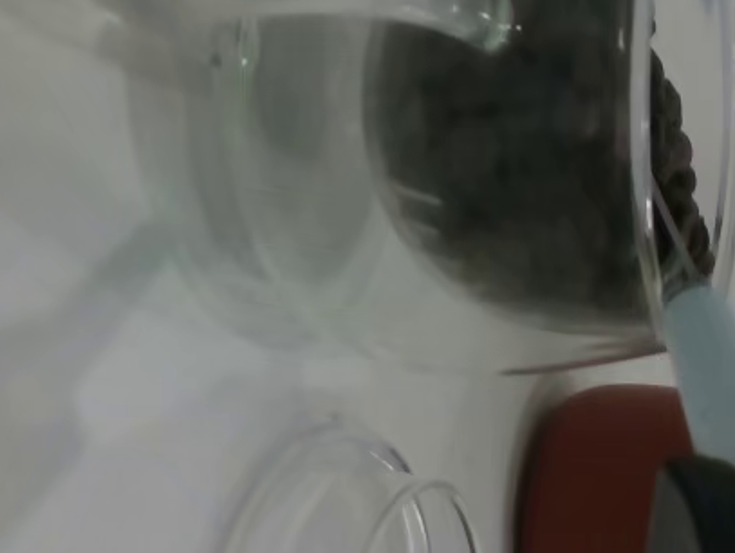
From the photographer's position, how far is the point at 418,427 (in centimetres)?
27.3

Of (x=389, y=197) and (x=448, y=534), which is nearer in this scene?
(x=389, y=197)

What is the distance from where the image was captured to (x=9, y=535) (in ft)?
0.505

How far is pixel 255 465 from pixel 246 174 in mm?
55

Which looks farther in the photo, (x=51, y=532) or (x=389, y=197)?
(x=389, y=197)

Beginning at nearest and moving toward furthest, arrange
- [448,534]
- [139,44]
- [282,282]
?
[139,44], [282,282], [448,534]

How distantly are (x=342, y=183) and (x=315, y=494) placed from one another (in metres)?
0.065

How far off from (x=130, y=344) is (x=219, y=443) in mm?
31

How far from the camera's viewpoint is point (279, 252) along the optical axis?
21.2cm

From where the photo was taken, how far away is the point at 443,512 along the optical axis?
0.288 m

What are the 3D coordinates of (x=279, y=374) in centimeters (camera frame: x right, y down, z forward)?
(-1.7, 1.9, 21.4)

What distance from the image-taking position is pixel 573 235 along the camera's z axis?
0.163 m

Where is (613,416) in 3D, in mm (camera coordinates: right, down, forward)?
(74, 42, 336)

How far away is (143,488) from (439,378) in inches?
4.65

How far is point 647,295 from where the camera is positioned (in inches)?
6.44

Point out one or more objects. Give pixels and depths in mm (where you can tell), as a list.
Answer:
- coffee beans (537, 131): 159 mm
- handle (726, 364)

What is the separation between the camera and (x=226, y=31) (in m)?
0.190

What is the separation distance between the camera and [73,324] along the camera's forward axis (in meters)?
0.163
